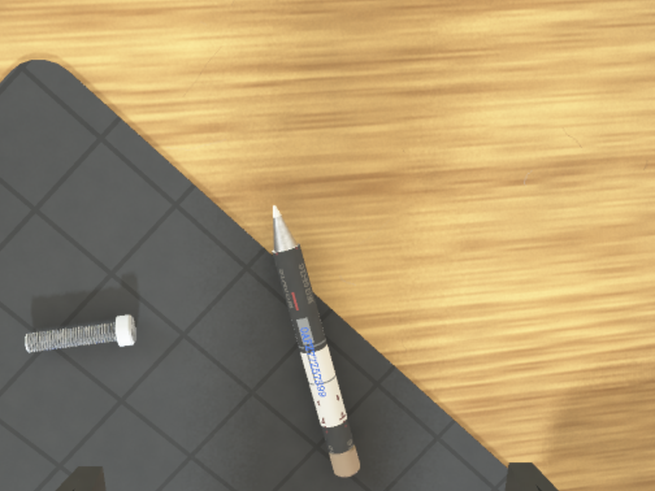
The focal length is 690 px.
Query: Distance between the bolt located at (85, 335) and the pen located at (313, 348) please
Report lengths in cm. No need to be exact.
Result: My estimate is 7 centimetres.
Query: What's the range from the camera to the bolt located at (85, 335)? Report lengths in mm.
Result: Looks like 210 millimetres.
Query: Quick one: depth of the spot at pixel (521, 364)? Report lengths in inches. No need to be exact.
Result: Approximately 9 inches.
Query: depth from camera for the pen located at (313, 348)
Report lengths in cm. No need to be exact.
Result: Close to 22 centimetres.
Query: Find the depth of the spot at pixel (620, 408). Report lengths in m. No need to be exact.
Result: Looks like 0.24 metres.
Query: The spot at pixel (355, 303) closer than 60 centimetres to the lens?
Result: yes
